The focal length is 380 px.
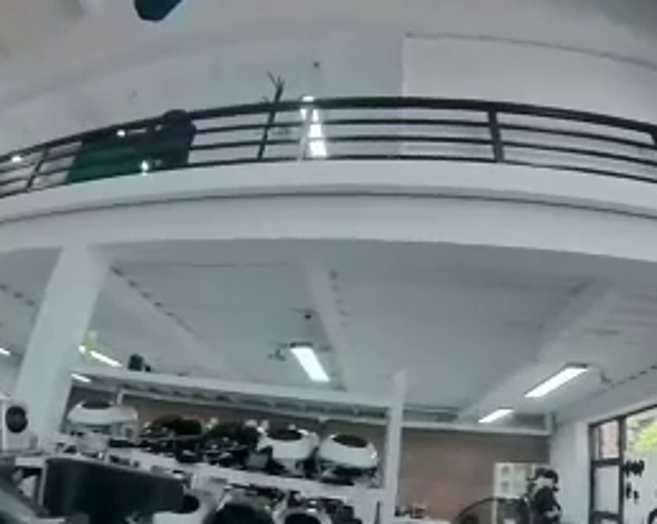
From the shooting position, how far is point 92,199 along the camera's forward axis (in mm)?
2471

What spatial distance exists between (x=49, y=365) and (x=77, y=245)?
0.84 metres

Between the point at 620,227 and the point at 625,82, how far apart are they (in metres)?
2.24

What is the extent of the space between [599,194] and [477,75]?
183.4cm

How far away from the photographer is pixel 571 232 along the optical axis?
1926 mm

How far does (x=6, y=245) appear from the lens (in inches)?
101.53

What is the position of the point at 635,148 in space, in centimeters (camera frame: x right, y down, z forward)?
(226.3, -94.4, 250.8)

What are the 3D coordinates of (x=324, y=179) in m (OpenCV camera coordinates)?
(-0.020, -0.464, 2.194)

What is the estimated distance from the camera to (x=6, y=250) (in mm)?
2559

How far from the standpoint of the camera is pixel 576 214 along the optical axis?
77.65 inches

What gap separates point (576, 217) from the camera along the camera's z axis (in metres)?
1.97

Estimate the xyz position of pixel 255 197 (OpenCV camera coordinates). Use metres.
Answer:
(-0.424, -0.390, 2.302)

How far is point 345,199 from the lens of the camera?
7.212ft

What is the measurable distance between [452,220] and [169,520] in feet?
6.97

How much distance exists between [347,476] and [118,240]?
6.555 feet

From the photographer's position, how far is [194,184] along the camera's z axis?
2.34m

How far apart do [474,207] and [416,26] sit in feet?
8.10

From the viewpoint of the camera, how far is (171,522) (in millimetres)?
1525
